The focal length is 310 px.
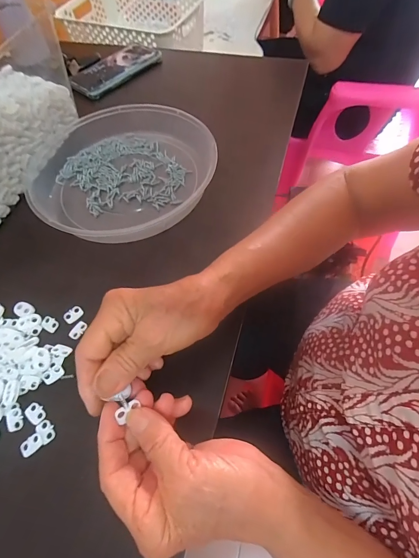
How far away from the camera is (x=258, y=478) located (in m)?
0.19

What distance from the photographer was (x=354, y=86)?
0.71m

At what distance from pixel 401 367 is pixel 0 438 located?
1.080ft

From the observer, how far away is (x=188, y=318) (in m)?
0.22

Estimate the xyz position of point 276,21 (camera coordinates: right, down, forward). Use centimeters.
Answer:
(28.4, -109.4, 131.8)

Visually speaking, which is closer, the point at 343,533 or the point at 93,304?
the point at 343,533

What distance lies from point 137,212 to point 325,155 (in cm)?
77.2

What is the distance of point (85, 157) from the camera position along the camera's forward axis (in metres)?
0.45

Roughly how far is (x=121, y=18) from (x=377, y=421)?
1081 millimetres

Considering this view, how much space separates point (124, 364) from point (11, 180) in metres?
0.32

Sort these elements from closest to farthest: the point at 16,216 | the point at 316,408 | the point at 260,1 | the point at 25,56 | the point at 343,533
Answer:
the point at 343,533 → the point at 316,408 → the point at 16,216 → the point at 25,56 → the point at 260,1

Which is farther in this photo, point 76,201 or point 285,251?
point 76,201

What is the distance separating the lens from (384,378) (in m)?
0.23

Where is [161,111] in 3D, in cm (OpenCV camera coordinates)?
(-6.8, -24.0, 44.5)

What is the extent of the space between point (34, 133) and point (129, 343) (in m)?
0.35

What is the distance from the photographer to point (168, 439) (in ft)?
0.65

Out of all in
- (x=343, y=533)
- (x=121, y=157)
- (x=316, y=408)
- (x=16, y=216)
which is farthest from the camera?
(x=121, y=157)

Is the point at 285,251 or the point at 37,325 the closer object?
the point at 285,251

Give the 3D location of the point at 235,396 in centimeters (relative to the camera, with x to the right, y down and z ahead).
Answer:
(6.8, 31.4, 82.9)

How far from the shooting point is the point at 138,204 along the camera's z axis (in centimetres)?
39.7

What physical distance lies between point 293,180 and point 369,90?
38.8cm

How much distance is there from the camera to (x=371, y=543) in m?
0.21

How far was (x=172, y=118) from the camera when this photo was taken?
1.475 feet
